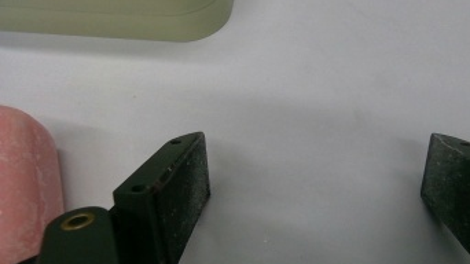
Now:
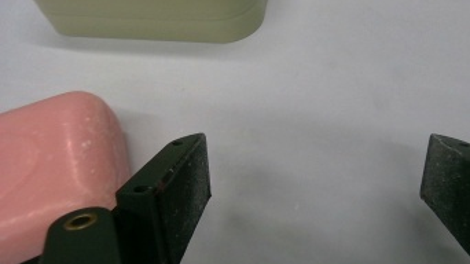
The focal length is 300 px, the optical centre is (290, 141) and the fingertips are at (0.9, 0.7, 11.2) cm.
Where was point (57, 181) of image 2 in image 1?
out of view
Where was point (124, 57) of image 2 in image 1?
[63, 57]
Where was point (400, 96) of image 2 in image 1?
[385, 103]
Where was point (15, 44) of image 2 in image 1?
out of view
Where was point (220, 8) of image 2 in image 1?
[178, 2]
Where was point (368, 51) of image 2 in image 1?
[349, 52]
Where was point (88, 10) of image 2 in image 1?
out of view
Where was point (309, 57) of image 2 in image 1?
[282, 58]
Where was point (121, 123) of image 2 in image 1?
[55, 138]
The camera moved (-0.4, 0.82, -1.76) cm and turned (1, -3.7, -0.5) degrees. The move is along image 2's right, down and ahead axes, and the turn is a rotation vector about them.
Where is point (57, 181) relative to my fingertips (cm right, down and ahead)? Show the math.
Match in image 1: out of view, so can't triangulate
Estimated depth ≈ 8.9 cm
Right of the camera = (x − centre x) × depth ÷ focal length = (57 − 290) × 8.9 ÷ 300 = -6.9 cm
Down from the camera = (y − centre y) × depth ÷ focal length = (181 − 141) × 8.9 ÷ 300 = 1.2 cm
Offset = (right, down, depth) − fingertips = (-6.9, 1.2, 8.9) − (0.9, 0.7, 11.2) = (-7.8, 0.5, -2.3) cm
Is that point where the fingertips would close? no
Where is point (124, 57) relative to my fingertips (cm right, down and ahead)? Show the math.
Match in image 1: (63, 57)
Lens distortion: small
Without the rotation = (63, 57) rotated by (-1, 3.7, 0.5) degrees = (94, 64)
Shift in x = 94 − 124 = -30 px
Pixels from centre = 94 − 290 = -196 px
Depth = (focal length × move right − pixels from centre × move ahead) ÷ shift = (300 × (-0.4) − (-196) × (-1.76)) ÷ (-30) = (-120 − 344.96) ÷ (-30) = -464.96 ÷ (-30) = 15.5 cm
Right of the camera = (x − centre x) × depth ÷ focal length = (124 − 290) × 15.5 ÷ 300 = -8.6 cm
Down from the camera = (y − centre y) × depth ÷ focal length = (57 − 141) × 15.5 ÷ 300 = -4.3 cm
Offset = (right, down, depth) − fingertips = (-8.6, -4.3, 15.5) − (0.9, 0.7, 11.2) = (-9.5, -5.0, 4.3) cm
Is that point where the fingertips would close? no
